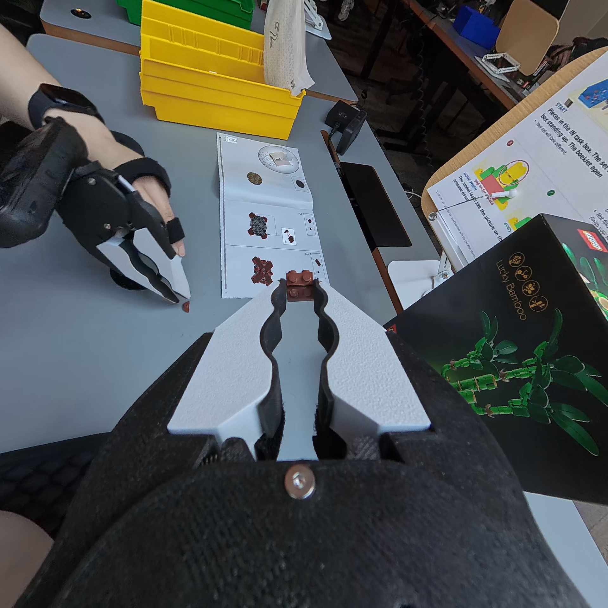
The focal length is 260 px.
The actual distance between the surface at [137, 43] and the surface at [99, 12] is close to 12.1cm.
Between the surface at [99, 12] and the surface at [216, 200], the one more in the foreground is the surface at [216, 200].
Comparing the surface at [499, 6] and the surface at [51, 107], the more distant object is the surface at [499, 6].
